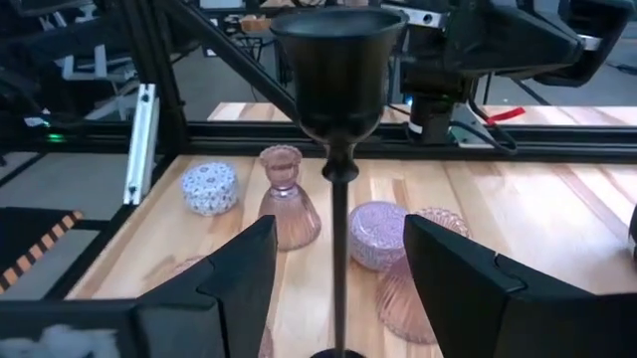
**Question:** What distance separates pixel column 396, row 149 from the camera? Measure in m. No need to be exact. Tell me briefly.
**Answer:** Its depth is about 0.44 m.

**Question:** Where along the depth axis is pixel column 65, row 115, counting from the camera? Measure in m. No need to be exact. Tell me briefly.
**Answer:** It's 0.50 m away.

**Question:** If I'm looking through this camera, how far away is pixel column 366, row 270? Measure in m. No need to be exact. Tell me briefly.
**Answer:** It's 0.30 m away.

**Question:** which is nearer, pixel column 540, row 258 or pixel column 420, row 229
Tell me briefly.
**Answer:** The nearer one is pixel column 420, row 229.

**Question:** Is pixel column 375, row 262 at less than 0.1 m from the camera? Answer yes or no.
**Answer:** no

**Question:** Camera distance of pixel column 188, row 271? Measure in m. No need to be exact. Tell me briefly.
**Answer:** Approximately 0.07 m.

